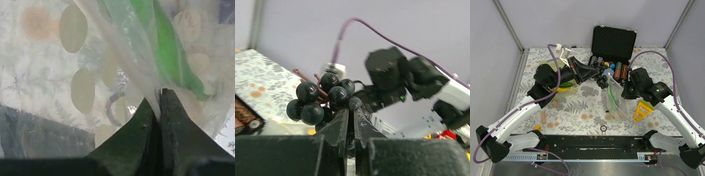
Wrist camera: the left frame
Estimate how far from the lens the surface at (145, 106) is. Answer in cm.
about 12.0cm
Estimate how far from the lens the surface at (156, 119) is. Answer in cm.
about 11.1cm
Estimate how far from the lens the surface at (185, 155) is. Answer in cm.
about 8.0cm
